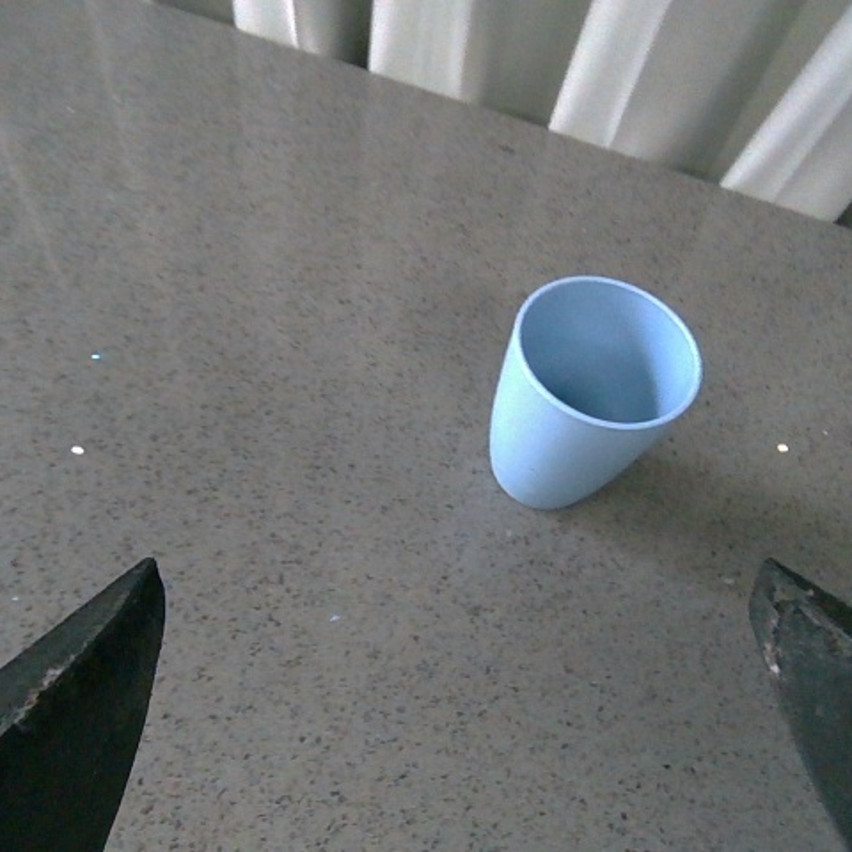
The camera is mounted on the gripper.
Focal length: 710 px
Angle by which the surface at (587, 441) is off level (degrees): 82°
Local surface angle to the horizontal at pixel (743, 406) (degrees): 0°
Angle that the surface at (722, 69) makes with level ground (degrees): 86°
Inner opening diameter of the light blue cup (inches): 3 inches
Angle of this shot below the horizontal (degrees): 55°
